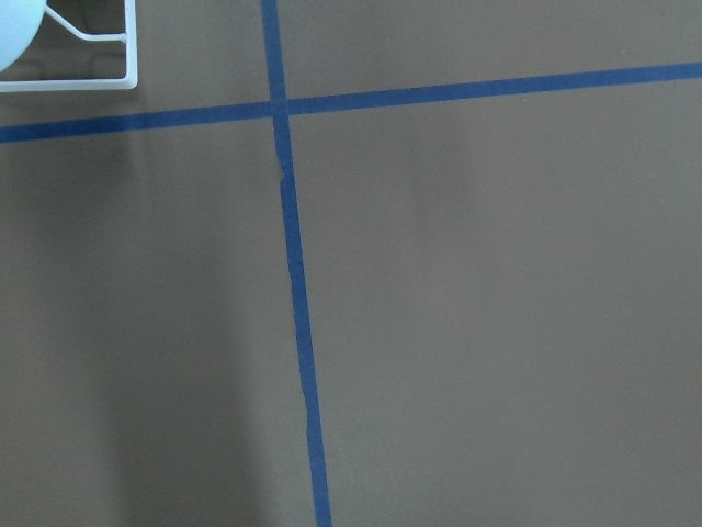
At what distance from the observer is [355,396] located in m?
0.326

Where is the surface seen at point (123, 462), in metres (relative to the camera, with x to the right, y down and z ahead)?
(-0.144, 0.127, 0.319)

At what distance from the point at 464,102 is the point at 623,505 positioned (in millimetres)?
287

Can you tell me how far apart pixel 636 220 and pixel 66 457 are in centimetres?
39.6

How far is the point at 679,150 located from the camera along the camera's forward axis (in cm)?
33.2

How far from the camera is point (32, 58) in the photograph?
1.006 ft

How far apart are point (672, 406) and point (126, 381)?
0.357 m

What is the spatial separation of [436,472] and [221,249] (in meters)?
0.200

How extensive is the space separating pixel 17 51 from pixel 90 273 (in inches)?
5.40

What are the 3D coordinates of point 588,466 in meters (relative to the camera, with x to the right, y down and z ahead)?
(0.157, 0.136, 0.336)

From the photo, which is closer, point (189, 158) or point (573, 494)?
point (189, 158)

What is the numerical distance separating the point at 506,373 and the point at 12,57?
0.317 meters

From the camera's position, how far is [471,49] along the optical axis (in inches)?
12.70

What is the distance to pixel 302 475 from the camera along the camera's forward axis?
0.326 metres

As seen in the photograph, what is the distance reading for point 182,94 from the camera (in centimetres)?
31.3

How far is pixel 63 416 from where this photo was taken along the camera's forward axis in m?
0.316

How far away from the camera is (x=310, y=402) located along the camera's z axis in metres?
0.325

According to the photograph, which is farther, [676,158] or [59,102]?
[676,158]

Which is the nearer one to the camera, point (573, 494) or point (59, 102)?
point (59, 102)

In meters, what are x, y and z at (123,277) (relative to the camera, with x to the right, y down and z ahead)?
(-0.142, 0.010, 0.315)

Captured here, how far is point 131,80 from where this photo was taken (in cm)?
30.7
